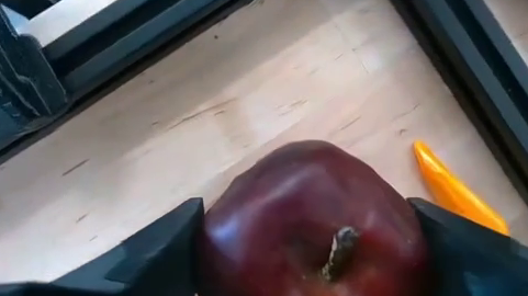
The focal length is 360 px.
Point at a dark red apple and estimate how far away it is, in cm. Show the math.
Location: (305, 246)
Edge pixels: (198, 245), (426, 245)
Size in pixels = 426 − 198 = 228 px
Actual size ≈ 5.5 cm
Depth = focal length × actual size / size in pixels = 360 × 5.5 / 228 = 8.7 cm
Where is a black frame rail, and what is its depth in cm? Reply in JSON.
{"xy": [472, 54], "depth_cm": 14.0}
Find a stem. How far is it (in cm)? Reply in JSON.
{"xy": [339, 250], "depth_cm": 7.8}
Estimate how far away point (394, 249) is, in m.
0.08
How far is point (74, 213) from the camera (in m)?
0.15
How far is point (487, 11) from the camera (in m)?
0.14
